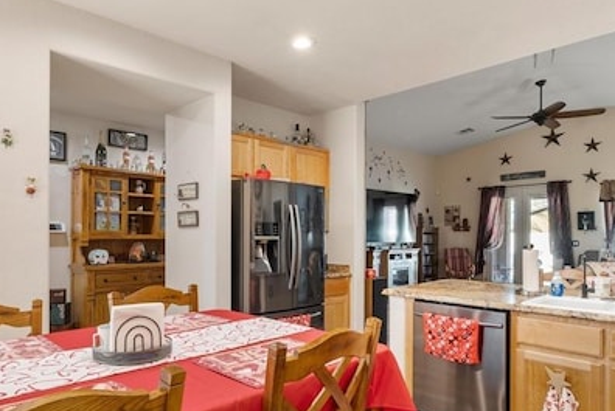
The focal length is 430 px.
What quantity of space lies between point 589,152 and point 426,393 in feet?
21.3

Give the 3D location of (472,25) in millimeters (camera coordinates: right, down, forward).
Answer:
(1035, -1130, 2927)

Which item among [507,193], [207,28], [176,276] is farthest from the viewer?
[507,193]

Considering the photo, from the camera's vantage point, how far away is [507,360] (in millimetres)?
2490

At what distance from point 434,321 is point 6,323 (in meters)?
2.30

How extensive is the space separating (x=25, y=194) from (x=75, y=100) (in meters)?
1.85

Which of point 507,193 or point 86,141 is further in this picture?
point 507,193

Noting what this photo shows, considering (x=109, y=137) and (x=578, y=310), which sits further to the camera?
(x=109, y=137)

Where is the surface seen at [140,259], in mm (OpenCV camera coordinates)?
(-2049, 672, 5070)

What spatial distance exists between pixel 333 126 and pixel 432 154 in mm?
4868

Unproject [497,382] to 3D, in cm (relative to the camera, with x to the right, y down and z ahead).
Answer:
(109, 103, 251)

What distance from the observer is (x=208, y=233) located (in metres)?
3.28

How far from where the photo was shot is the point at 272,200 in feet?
11.6

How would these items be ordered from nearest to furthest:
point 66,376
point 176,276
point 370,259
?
point 66,376 < point 176,276 < point 370,259

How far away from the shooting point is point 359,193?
459cm

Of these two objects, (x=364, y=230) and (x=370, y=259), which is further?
(x=370, y=259)

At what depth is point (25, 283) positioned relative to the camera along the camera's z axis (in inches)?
89.1

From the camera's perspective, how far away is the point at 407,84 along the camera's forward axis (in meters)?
4.04

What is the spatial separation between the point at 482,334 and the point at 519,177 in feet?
20.9

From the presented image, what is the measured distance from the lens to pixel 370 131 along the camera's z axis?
7.04 m

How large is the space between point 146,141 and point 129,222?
106cm

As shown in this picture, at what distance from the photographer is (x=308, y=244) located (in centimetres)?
380

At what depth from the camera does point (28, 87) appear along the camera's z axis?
2.35 metres
